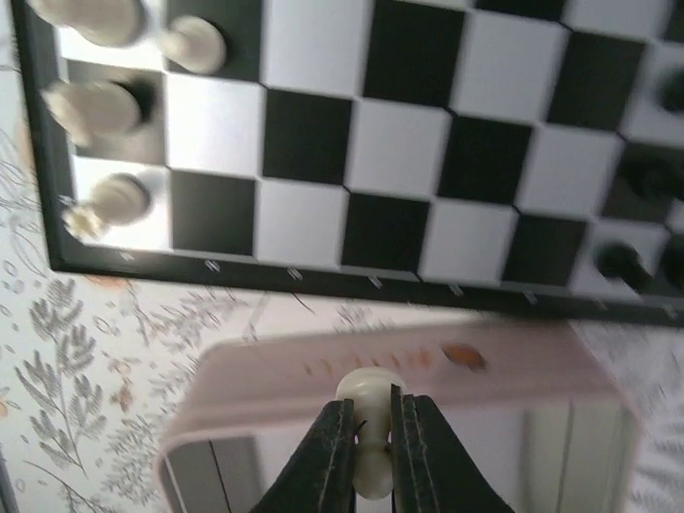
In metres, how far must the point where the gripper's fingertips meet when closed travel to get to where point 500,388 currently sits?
0.087

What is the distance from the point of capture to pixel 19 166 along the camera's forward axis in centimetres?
18.2

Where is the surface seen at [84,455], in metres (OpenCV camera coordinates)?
(-0.130, 0.101, 0.239)

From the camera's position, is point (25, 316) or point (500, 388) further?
point (25, 316)

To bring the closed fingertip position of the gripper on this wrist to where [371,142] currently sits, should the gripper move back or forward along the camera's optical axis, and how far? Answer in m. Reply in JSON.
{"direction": "forward", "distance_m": 0.066}

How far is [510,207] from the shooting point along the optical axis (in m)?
0.169

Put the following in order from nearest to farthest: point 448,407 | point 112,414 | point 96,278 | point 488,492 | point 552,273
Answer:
point 488,492 → point 448,407 → point 552,273 → point 96,278 → point 112,414

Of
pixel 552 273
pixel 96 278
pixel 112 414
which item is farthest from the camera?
pixel 112 414

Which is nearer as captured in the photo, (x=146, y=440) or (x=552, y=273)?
(x=552, y=273)

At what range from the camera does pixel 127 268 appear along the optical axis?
7.10 inches

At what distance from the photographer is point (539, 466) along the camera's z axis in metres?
0.240

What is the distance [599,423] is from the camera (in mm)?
192

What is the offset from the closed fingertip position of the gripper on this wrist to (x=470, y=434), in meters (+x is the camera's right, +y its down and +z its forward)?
(0.058, 0.057, 0.136)

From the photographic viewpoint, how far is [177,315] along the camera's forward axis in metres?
0.206

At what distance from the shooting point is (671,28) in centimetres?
14.4

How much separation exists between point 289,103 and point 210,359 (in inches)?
4.59

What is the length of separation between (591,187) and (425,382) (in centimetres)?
9.6

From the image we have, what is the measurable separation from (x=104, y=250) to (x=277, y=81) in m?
0.091

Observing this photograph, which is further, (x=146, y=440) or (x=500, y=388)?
(x=146, y=440)

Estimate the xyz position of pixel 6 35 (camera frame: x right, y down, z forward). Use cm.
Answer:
(-11.4, -7.6, 16.4)

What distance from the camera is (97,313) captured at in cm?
20.6

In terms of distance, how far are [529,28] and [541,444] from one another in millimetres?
199

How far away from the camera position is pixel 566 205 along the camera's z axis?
0.553 ft

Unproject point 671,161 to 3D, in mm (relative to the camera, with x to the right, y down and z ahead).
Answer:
(123, -35, 162)

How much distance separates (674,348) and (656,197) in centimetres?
9.5

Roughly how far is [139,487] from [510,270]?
0.221 metres

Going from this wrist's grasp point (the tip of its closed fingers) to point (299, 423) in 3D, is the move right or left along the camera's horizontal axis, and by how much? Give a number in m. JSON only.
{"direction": "left", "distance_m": 0.023}
